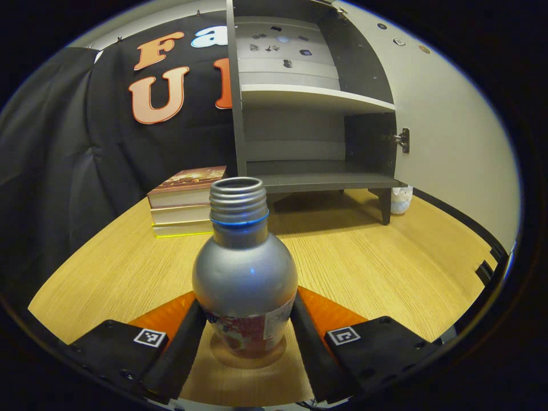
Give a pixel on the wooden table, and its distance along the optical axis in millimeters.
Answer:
(372, 268), 282 millimeters

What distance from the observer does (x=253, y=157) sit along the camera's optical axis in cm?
54.9

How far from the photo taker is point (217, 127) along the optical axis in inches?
26.37

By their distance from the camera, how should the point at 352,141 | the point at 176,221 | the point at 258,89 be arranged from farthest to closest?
the point at 352,141 → the point at 176,221 → the point at 258,89

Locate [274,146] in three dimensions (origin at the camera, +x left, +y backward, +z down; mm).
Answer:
(-7, -546, -210)

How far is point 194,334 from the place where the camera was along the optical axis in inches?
3.12

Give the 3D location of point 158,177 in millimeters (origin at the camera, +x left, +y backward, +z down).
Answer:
(533, -724, -156)

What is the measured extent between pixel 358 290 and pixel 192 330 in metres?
0.25

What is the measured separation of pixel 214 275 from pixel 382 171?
47.2 cm

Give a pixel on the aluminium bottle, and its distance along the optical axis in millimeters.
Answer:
(245, 274), 86 millimeters

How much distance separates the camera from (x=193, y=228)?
40.6 centimetres

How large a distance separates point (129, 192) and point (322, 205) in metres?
0.94

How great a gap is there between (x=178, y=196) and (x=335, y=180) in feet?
1.11

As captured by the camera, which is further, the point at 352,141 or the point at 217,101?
the point at 217,101

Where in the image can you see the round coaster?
(249, 361)

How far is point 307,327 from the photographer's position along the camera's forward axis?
3.24 inches

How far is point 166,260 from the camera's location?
1.010 feet

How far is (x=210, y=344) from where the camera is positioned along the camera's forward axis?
0.503 ft

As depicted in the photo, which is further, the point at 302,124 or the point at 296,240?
the point at 302,124

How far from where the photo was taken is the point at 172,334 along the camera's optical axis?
0.06 m
